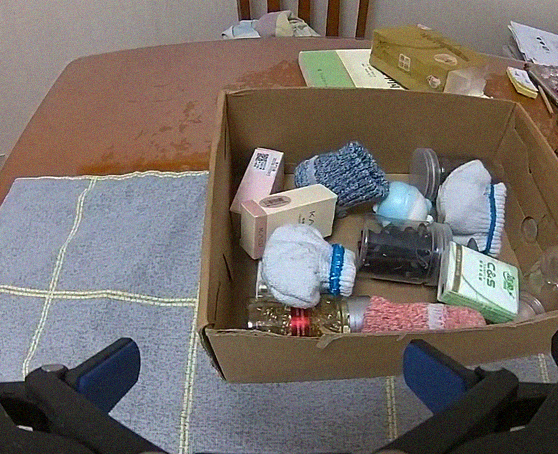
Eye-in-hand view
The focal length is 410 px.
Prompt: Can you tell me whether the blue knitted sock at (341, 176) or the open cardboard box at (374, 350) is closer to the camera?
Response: the open cardboard box

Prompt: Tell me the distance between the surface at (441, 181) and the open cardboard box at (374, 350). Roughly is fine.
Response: 20 centimeters

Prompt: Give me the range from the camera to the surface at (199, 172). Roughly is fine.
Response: 42 centimeters

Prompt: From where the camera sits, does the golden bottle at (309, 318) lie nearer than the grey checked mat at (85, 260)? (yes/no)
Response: yes

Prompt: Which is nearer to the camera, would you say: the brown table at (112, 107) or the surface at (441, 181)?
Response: the surface at (441, 181)

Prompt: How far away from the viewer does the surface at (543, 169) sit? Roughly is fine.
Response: 31 centimeters

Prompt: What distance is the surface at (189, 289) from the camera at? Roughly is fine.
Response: 34 centimeters

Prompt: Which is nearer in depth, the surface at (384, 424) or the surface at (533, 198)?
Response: the surface at (384, 424)

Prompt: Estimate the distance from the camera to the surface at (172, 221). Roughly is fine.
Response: 38 centimeters

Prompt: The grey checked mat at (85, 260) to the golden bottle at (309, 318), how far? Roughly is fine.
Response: 22 centimeters

